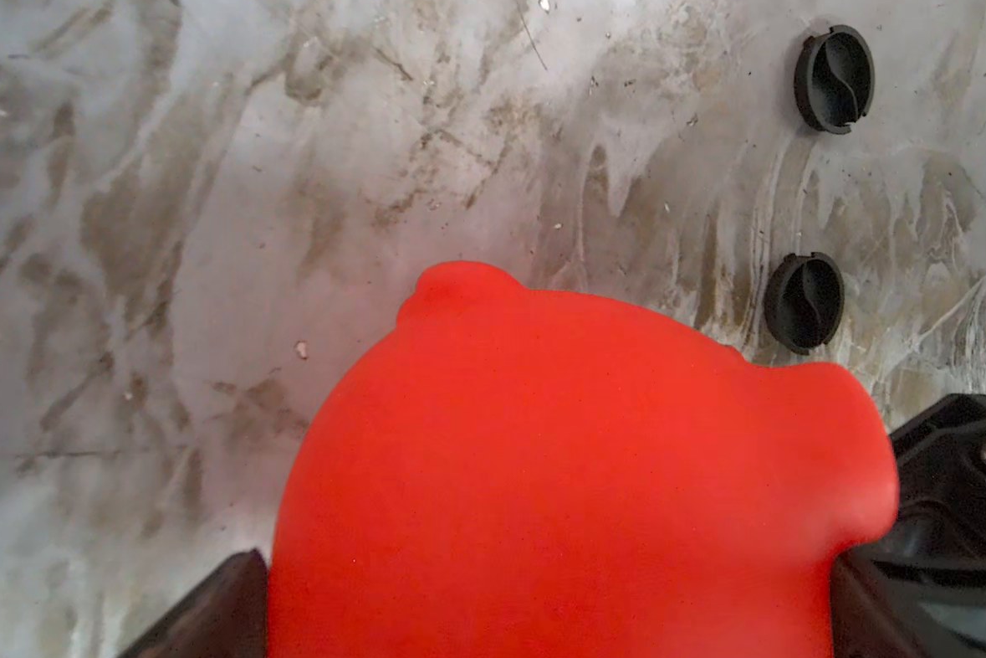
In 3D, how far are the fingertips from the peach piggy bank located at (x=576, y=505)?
26 mm.
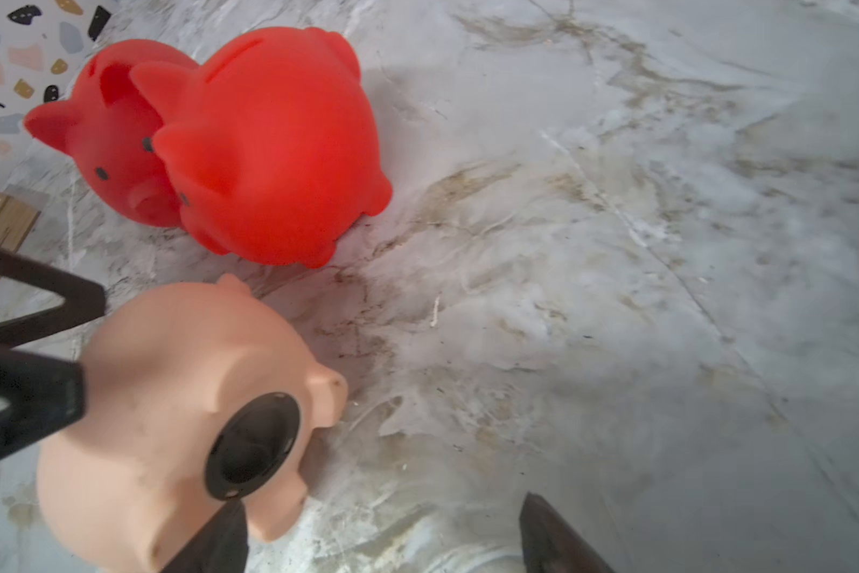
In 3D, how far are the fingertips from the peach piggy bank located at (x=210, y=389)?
68 mm.
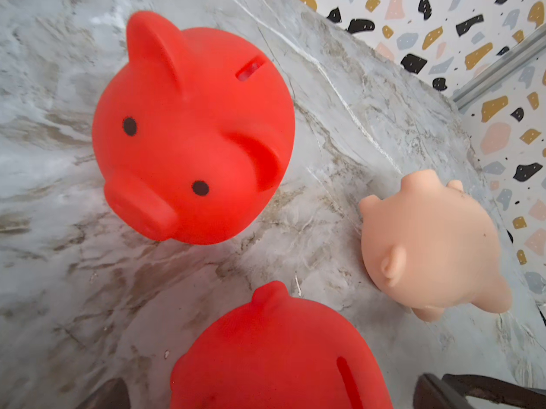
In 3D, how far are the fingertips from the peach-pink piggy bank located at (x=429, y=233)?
178 mm.
